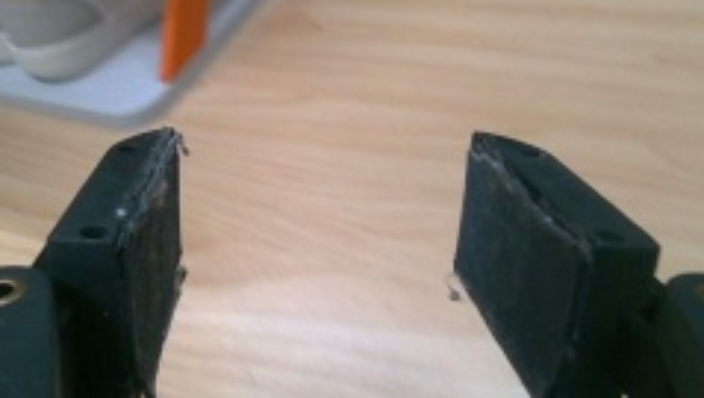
[request] Could you check which is nearer to the camera, the spot at pixel (646, 196) or the spot at pixel (48, 39)?
[reply] the spot at pixel (646, 196)
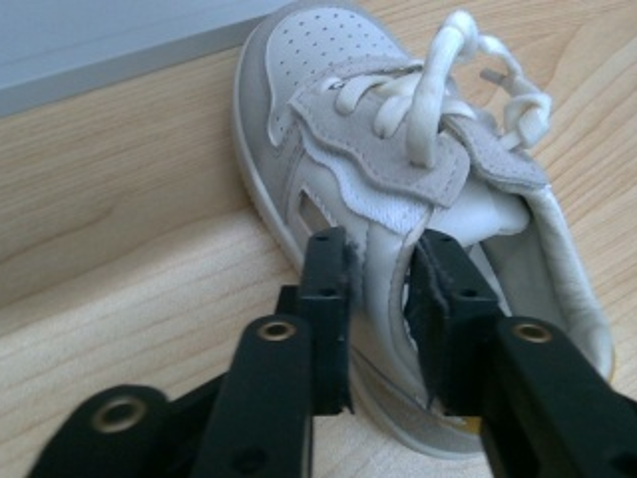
[request] Could you check which is nearer to the camera, the spot at pixel (399, 323) or the spot at pixel (162, 204)?
[reply] the spot at pixel (399, 323)
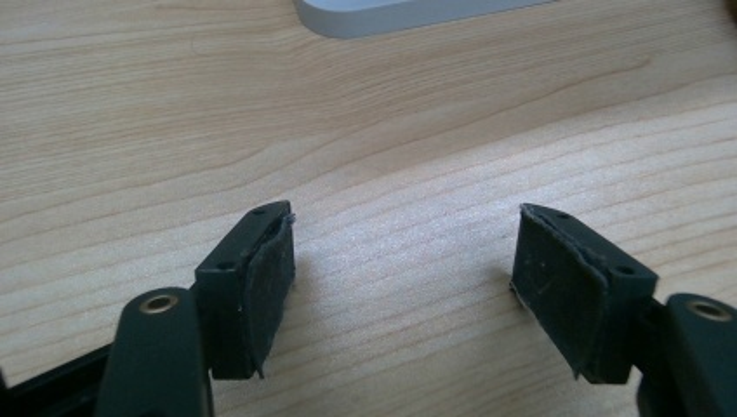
[request] Could you check which is nearer to the camera, the spot at pixel (423, 271) or the spot at pixel (54, 79)?
[reply] the spot at pixel (423, 271)
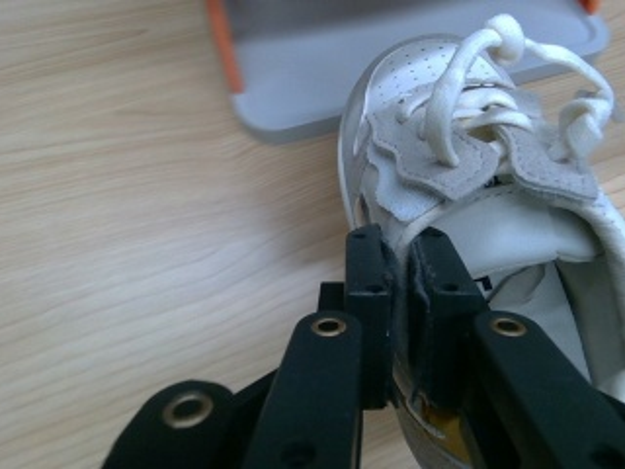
[request] Could you check which is nearer to the camera, the spot at pixel (147, 126) or the spot at pixel (14, 383)?
[reply] the spot at pixel (14, 383)
